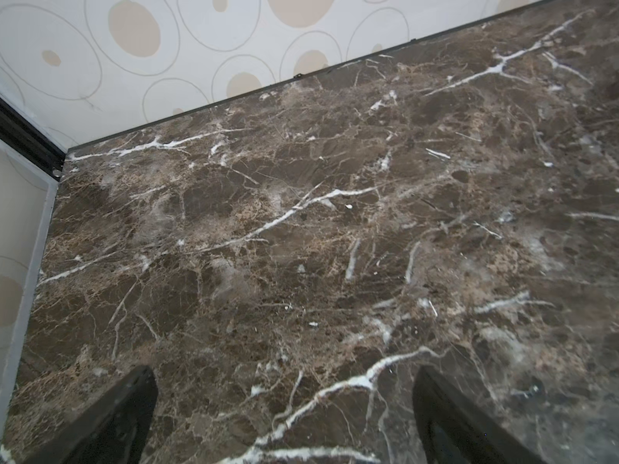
Looking at this photo, what's the depth of pixel (321, 331)? Give it in meters. Number only.
Answer:
0.230
How far is pixel (444, 48) from where the picture was taken? Give it in meters. Number only.
Answer:
0.391
What's the depth to pixel (59, 88)? Give it in meters. Number only.
Answer:
0.319
How far from the camera would you say pixel (439, 110) is? Give it in meters. Number only.
Answer:
0.338
how much farther is pixel (208, 159) compared to pixel (163, 231)
Give it in meters. Number only.
Answer:
0.044
How far is pixel (59, 88) located from pixel (163, 231)? Give it in meters. Number only.
Answer:
0.253
If you stretched a string from pixel (444, 48) straight to pixel (522, 333), how long would it be? Give it in meters. Number only.
Answer:
0.362
How far does the camera sit from pixel (522, 333)? Give it in meters. Number only.
Answer:
0.224
